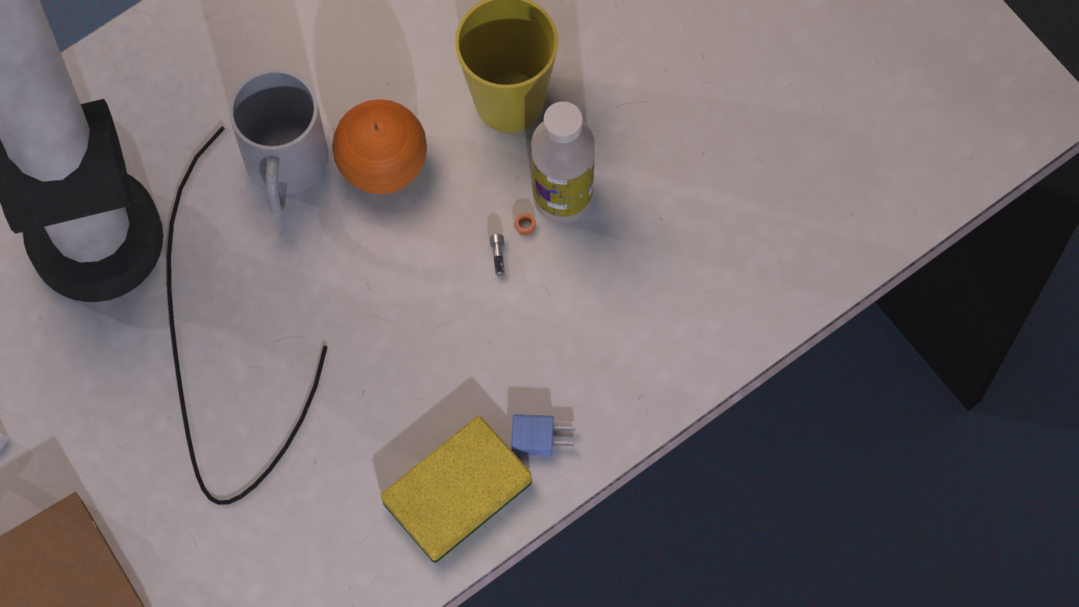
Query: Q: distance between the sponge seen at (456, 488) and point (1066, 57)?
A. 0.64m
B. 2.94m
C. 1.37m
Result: A.
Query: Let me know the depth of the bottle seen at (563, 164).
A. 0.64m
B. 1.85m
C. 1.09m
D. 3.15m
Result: B.
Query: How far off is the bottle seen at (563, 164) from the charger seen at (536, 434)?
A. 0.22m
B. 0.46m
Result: A.
